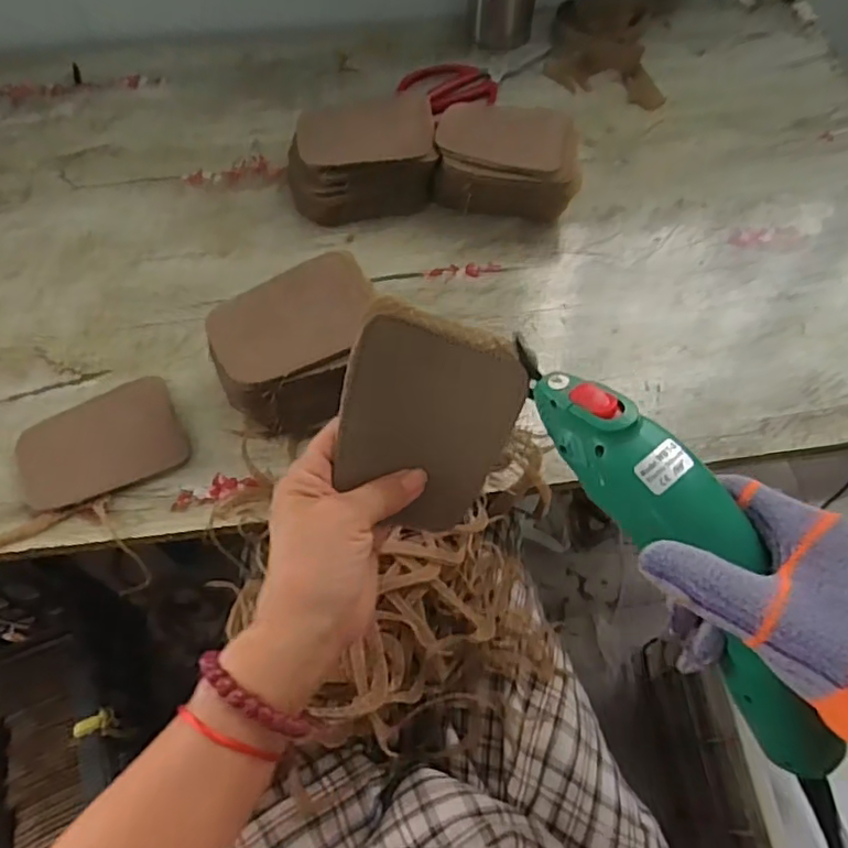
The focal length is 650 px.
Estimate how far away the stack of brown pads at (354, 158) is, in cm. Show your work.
Edge pixels: (288, 180), (438, 153)
Real span ~ 14.3 cm
Span in the image = sqrt((438 - 288)**2 + (180 - 153)**2) = 152 px
Depth = focal length * real span / span in the image = 650 * 14.3 / 152 = 61.2 cm
